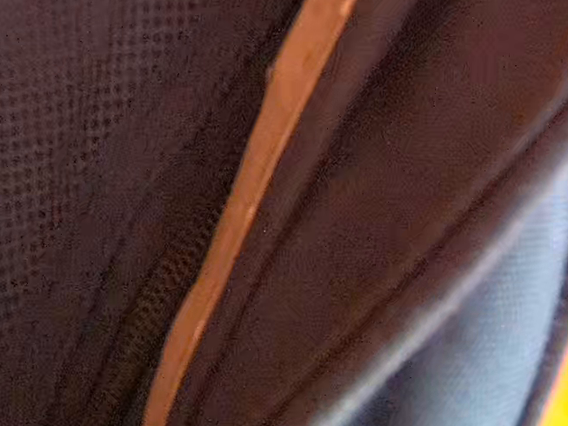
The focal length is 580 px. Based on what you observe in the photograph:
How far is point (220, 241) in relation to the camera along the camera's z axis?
0.08 metres

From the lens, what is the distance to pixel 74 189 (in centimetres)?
8.6

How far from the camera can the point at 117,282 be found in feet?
0.29

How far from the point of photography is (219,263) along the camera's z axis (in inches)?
3.20
